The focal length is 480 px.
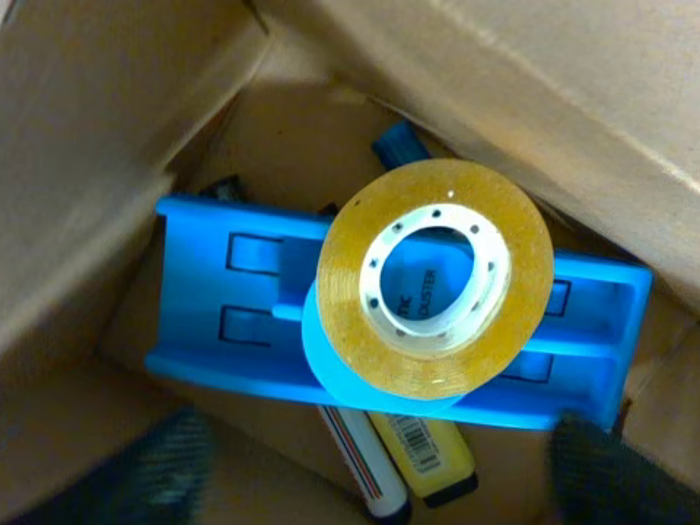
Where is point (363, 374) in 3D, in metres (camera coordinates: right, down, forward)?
(0.003, 0.027, 0.113)

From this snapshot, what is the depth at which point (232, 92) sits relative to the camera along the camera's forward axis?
0.15 meters

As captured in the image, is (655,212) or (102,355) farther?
(102,355)

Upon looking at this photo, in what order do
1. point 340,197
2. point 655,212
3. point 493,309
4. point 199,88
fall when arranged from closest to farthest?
point 655,212
point 493,309
point 199,88
point 340,197

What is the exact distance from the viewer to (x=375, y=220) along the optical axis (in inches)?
4.30

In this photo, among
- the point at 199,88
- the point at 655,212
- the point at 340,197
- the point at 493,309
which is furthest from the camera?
the point at 340,197

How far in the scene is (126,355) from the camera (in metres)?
0.18

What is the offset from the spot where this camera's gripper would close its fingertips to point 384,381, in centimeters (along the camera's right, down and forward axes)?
(0.3, -0.5, 1.8)

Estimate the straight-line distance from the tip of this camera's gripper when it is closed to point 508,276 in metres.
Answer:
0.05

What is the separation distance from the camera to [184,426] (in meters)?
0.09

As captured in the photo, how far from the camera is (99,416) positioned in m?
0.15

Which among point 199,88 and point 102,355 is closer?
point 199,88

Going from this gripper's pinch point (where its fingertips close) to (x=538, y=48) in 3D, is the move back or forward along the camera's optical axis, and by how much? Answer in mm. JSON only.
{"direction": "back", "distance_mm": 31}

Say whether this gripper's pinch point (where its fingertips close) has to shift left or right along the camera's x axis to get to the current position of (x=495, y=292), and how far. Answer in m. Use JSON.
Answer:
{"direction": "right", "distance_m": 0.029}

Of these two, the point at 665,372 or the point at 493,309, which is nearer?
the point at 493,309

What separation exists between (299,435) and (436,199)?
11.7 cm

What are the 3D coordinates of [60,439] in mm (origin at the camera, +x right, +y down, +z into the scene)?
(-80, 49, 135)

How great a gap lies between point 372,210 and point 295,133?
0.219 ft

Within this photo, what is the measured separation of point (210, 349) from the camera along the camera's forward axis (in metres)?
0.15

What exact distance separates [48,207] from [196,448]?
58mm

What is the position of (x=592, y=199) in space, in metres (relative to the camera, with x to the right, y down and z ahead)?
(0.058, -0.015, 0.108)

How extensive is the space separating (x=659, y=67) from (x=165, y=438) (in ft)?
0.31

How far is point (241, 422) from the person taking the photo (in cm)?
18.4

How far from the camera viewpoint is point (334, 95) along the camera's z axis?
16.0cm

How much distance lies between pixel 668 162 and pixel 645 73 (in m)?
0.01

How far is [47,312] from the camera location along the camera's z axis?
0.13 m
